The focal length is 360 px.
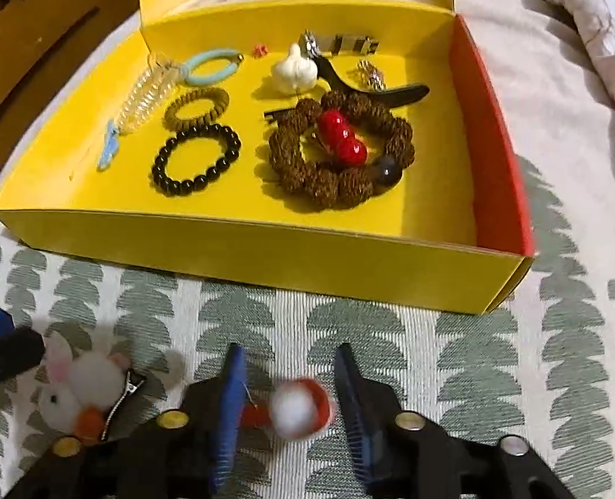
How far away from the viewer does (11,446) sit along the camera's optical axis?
0.497 ft

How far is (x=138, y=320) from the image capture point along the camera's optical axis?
0.196 m

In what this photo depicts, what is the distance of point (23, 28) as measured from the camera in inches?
23.51

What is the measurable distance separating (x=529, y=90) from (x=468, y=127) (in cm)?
12.2

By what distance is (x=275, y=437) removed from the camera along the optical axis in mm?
156

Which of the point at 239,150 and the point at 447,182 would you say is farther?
the point at 239,150

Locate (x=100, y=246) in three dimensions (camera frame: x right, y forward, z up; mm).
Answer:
(-124, 189, 3)

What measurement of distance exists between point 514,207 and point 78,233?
0.748 feet

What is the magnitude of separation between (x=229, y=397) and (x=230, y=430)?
1.2 centimetres

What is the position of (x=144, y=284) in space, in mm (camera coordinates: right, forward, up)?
(-101, 206, -22)

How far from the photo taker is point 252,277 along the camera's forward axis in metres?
0.178

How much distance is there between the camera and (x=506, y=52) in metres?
0.289

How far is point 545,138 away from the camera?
0.766 feet

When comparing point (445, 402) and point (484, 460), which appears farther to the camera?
point (445, 402)

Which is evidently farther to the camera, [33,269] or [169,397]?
[33,269]

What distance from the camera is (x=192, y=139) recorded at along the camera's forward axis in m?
0.251

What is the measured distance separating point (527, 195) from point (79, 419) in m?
0.296
